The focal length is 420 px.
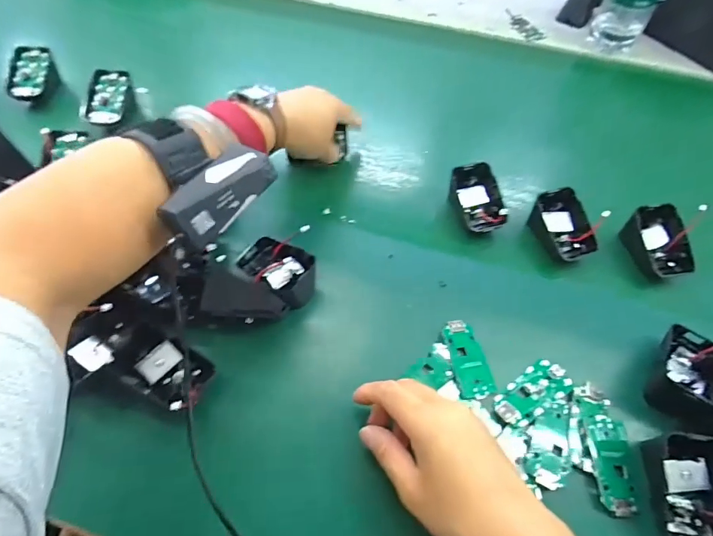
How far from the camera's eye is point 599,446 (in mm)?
305

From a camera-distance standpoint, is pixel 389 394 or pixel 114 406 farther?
pixel 114 406

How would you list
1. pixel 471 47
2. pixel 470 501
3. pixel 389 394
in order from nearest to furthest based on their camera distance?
pixel 470 501
pixel 389 394
pixel 471 47

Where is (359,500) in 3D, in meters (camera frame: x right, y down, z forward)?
(0.002, 0.181, 0.325)

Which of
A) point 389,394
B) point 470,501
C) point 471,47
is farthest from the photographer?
point 471,47

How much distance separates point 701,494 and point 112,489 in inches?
16.47

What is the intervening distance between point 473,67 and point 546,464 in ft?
2.184

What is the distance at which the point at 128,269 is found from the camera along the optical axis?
242 mm

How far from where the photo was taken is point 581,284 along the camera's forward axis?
0.405 m

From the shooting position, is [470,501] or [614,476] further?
[614,476]

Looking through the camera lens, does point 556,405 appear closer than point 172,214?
No

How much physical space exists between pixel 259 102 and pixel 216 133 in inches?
1.92

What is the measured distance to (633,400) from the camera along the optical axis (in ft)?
1.106

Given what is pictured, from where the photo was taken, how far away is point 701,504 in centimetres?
28.2

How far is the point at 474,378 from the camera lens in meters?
0.329

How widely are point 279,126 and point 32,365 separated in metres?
0.221

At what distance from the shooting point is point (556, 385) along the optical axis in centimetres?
32.4

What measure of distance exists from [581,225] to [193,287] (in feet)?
1.180

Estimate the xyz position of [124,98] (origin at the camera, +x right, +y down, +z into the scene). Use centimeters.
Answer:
(-27.0, -19.7, 48.6)

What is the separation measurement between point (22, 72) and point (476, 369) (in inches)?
24.14

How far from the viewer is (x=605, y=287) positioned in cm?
39.7

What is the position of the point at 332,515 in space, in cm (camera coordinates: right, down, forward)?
(-1.9, 19.1, 32.3)

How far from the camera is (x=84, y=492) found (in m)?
0.302
